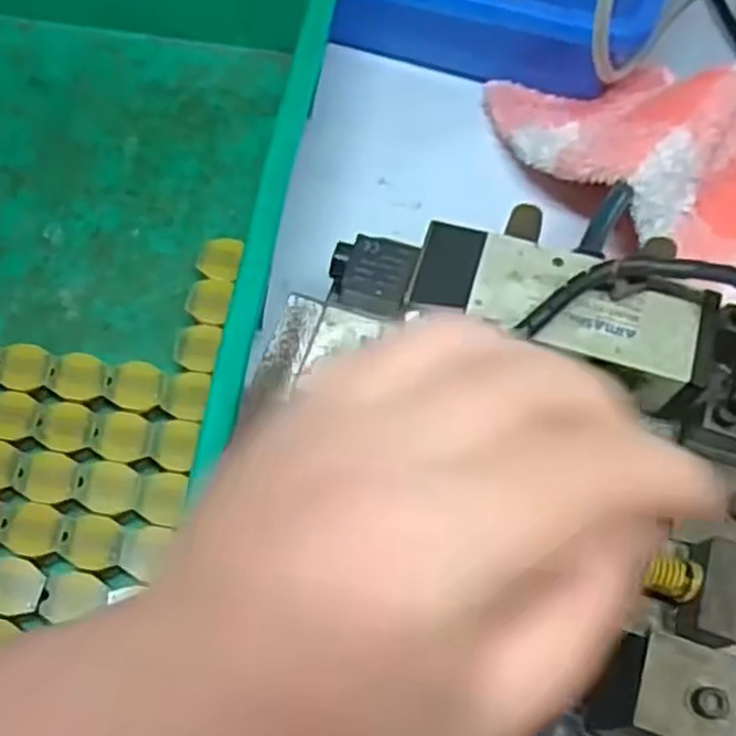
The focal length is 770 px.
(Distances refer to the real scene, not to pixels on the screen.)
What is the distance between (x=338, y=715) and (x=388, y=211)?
371mm

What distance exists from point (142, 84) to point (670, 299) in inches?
13.38

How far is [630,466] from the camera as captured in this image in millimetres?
169

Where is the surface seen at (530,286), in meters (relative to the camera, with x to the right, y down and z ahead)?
(0.068, -0.034, 0.362)

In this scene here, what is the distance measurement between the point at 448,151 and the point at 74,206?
23.0cm

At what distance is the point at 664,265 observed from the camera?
0.350m

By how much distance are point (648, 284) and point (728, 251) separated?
123 mm

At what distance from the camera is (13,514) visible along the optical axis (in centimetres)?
34.2

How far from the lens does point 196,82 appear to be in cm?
50.0

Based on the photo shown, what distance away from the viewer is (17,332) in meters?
0.409

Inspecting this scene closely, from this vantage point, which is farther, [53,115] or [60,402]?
[53,115]

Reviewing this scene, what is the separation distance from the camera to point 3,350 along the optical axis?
0.380m

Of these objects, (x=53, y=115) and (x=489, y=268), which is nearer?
(x=489, y=268)

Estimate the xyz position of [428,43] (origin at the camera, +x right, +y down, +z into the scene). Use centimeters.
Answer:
(3.1, -19.4, 50.0)

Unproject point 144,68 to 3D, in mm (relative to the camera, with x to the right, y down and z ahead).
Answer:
(-148, -192, 500)

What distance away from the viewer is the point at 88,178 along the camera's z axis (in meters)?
0.459

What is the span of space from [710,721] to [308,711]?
0.179 metres

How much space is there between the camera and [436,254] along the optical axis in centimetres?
36.7

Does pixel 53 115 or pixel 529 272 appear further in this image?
pixel 53 115

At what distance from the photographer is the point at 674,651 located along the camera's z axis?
27.5 cm

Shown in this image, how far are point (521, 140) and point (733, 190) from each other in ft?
0.382
